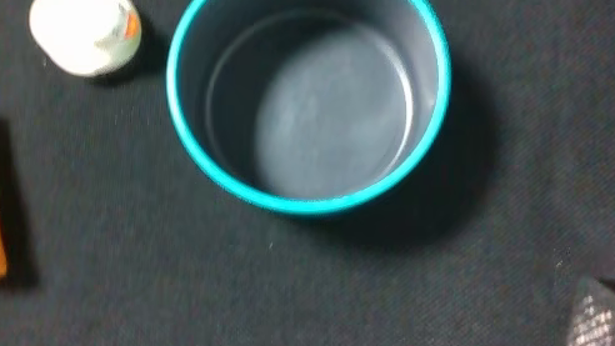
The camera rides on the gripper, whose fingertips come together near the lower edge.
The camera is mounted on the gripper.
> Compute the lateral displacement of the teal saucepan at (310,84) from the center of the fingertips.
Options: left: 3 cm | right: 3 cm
right: 3 cm
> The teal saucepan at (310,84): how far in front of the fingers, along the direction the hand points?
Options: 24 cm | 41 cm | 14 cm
24 cm
